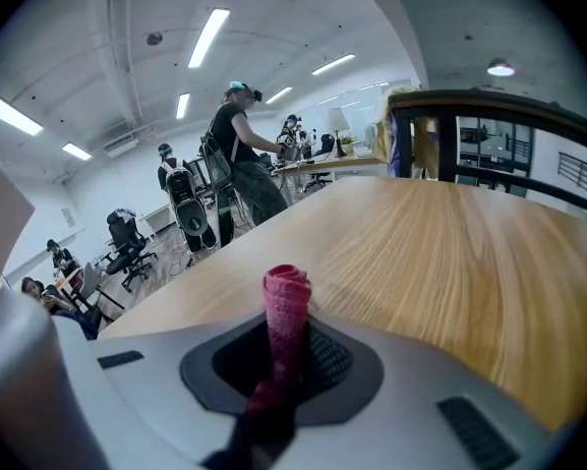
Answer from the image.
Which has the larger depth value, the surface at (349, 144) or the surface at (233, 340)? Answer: the surface at (349, 144)
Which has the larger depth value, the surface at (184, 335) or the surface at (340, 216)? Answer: the surface at (340, 216)
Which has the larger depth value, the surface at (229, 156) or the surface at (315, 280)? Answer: the surface at (229, 156)
